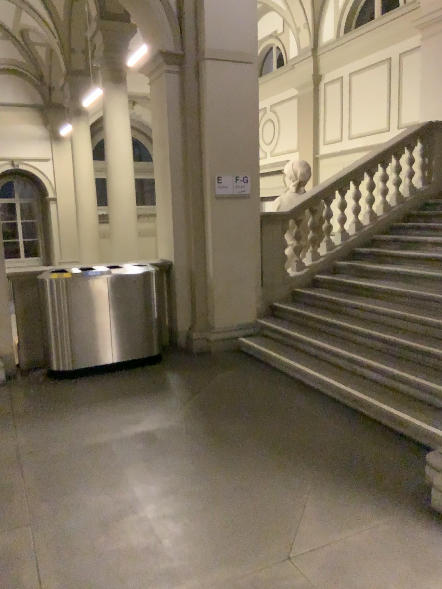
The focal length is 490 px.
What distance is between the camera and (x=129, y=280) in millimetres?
4875

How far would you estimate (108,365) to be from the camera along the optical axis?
4906mm

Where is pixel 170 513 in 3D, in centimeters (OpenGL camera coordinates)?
(-26, -116, -253)

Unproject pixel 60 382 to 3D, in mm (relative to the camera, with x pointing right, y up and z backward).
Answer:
(-1492, -875, -4586)

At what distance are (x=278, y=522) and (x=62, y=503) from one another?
116 cm

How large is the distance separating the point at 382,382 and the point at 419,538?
166cm

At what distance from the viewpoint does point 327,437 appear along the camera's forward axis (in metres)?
3.32

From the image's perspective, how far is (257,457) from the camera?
3078 mm

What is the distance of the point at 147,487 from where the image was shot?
109 inches

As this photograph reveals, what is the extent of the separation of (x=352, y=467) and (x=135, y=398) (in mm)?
1930

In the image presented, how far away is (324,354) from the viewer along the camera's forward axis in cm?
463

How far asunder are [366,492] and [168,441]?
4.34 feet

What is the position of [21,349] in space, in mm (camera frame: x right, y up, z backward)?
(-2022, -626, -4996)

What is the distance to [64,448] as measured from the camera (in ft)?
10.7

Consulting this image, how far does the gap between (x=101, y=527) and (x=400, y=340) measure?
285cm

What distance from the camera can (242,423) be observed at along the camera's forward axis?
3592 mm

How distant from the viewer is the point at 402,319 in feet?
14.9

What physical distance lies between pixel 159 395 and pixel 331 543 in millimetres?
2189
